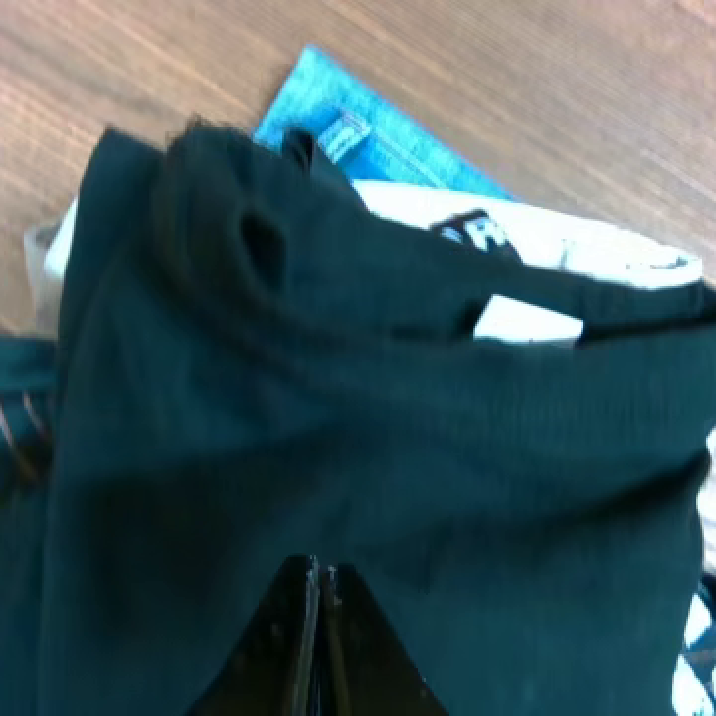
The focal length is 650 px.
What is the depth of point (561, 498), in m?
0.214
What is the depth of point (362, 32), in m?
0.323
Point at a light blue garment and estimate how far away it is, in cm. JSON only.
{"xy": [376, 146], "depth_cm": 27.1}
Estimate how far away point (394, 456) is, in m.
0.208
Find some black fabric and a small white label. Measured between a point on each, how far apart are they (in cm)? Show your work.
Black fabric: pixel (293, 418), depth ≈ 20.5 cm
Small white label: pixel (514, 321), depth ≈ 21.8 cm
Offset in the image plane ≈ 8.0 cm
Depth offset = 21.8 - 20.5 = 1.3 cm
Distance = sqrt(offset in the image plane^2 + depth offset^2) = sqrt(8.0^2 + 1.3^2) = 8.1 cm
